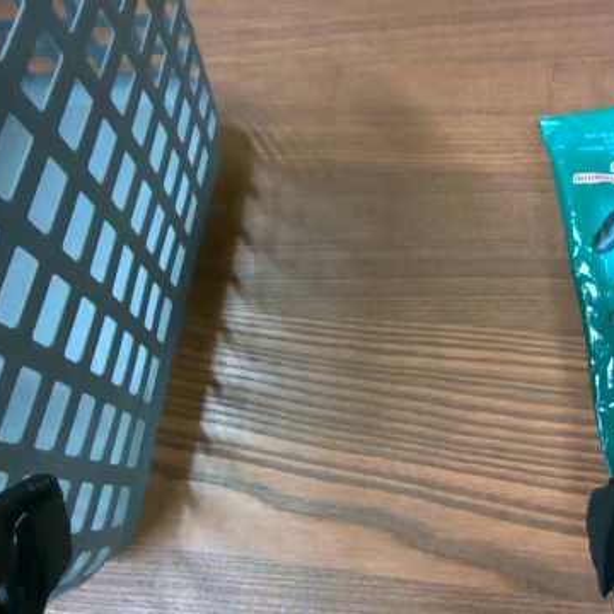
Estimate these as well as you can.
the grey basket @ x=4, y=171 left/right of gripper = left
forward end effector travel left to the grey basket @ x=4, y=171 (mm) = 109
